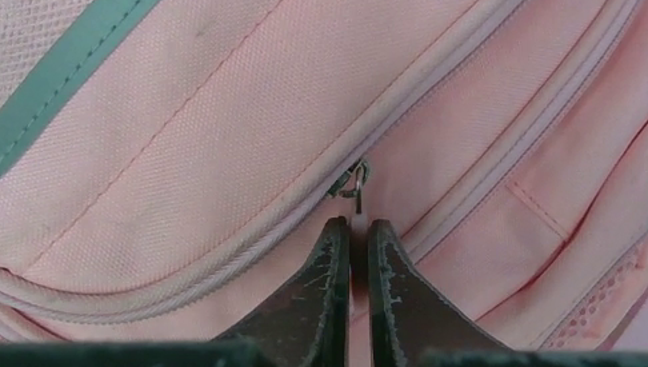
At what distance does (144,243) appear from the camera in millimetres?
135

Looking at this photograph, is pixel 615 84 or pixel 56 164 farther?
pixel 615 84

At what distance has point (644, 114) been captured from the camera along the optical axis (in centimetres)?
16.3

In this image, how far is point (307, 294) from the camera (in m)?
0.099

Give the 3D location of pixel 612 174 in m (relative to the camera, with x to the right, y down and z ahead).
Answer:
(0.088, -0.003, 0.167)

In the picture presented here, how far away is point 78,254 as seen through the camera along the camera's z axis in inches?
5.40

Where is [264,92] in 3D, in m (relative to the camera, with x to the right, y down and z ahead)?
(-0.013, -0.020, 0.129)

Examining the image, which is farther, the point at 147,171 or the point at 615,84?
the point at 615,84

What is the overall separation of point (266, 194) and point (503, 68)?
0.067m

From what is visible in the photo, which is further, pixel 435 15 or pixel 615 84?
pixel 615 84

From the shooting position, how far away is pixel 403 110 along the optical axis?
5.05 inches

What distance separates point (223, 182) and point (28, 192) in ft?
0.144

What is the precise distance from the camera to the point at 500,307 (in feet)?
0.567

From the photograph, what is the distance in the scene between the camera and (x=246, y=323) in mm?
88

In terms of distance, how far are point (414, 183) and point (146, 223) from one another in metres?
0.064

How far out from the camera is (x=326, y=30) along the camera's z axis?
0.126m

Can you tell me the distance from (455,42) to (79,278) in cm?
10.0

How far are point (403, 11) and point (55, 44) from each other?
7.8cm

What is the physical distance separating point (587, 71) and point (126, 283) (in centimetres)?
12.6

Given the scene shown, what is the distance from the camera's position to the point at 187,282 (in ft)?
0.433

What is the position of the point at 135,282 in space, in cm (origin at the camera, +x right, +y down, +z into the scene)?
(-4.2, 2.2, 13.6)
